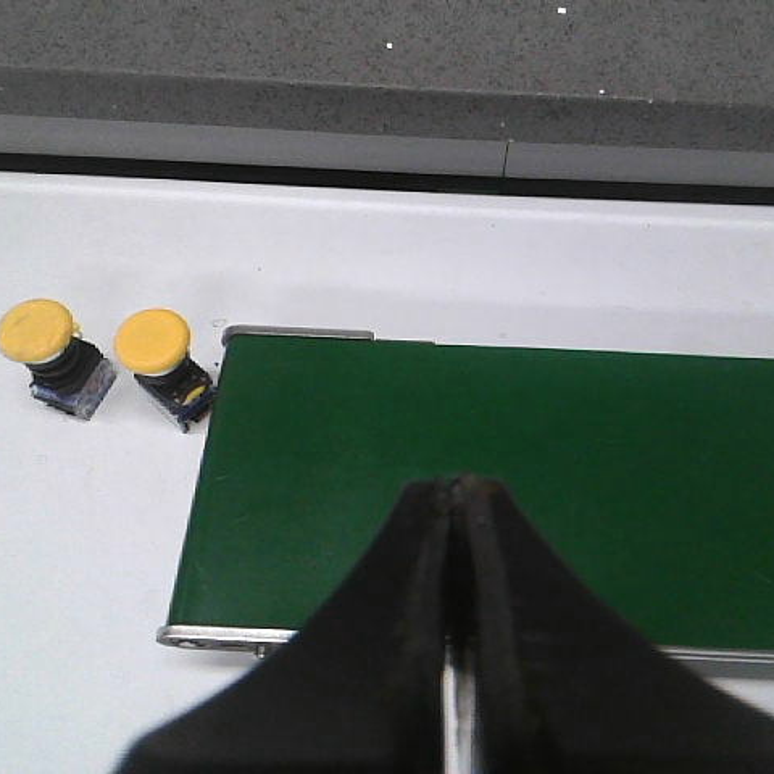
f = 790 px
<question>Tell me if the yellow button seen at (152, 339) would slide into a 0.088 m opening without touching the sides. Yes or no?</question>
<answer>Yes.</answer>
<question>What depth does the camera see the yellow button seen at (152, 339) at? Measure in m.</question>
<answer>Around 0.406 m.</answer>
